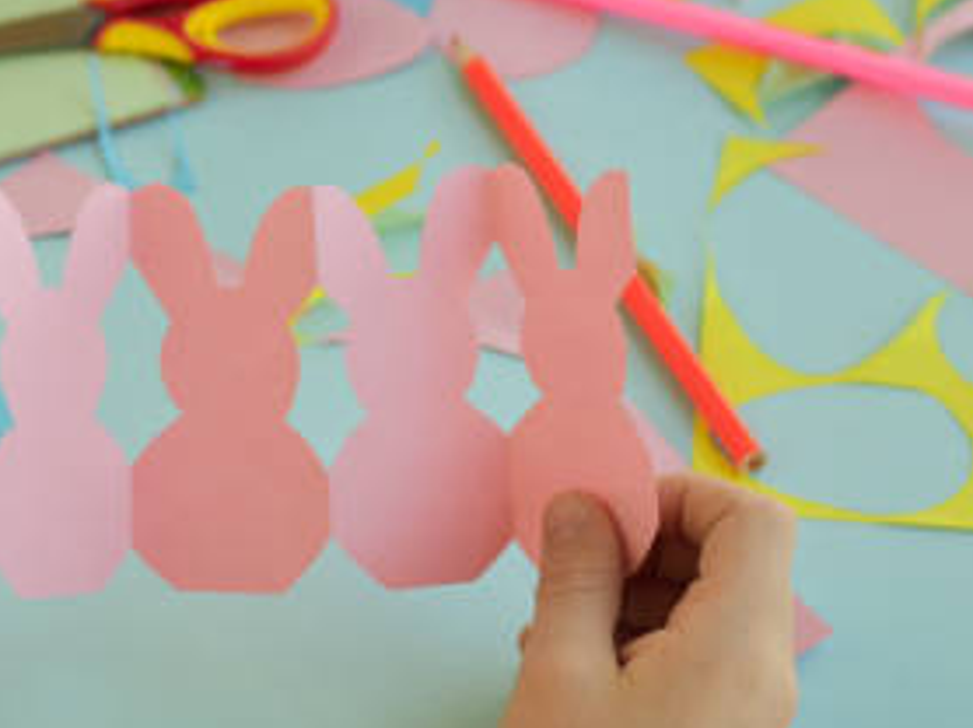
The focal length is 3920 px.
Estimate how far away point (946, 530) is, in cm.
97.6
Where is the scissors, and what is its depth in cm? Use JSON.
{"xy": [173, 12], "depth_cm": 112.6}
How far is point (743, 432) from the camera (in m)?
0.991
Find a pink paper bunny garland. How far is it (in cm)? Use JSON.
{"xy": [215, 386], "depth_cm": 94.7}
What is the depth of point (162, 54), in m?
1.111
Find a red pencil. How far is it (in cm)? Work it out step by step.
Location: (638, 288)
Edges: (453, 43), (757, 467)
Span in the image = sqrt((757 - 453)^2 + (467 - 43)^2) = 522 px
Real span: about 13.6 cm
Depth = focal length * real span / span in the image = 3920 * 13.6 / 522 = 102.1 cm
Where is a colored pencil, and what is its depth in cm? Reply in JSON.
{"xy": [771, 43], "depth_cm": 109.4}
